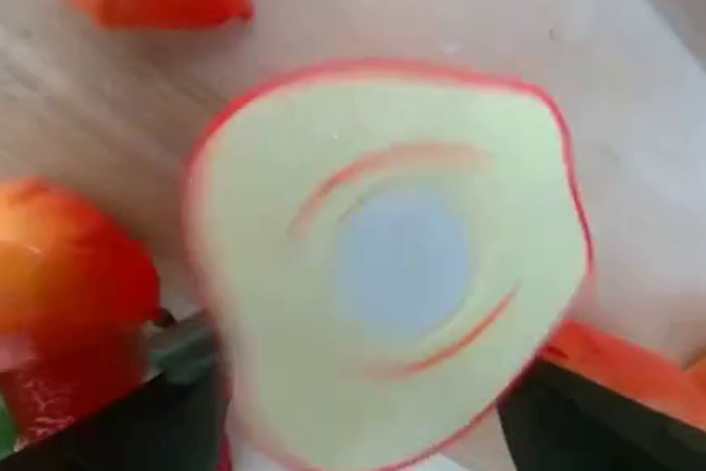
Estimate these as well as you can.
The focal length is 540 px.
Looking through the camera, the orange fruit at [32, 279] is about 8 centimetres away.
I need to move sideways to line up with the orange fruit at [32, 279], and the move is 5 centimetres to the left.
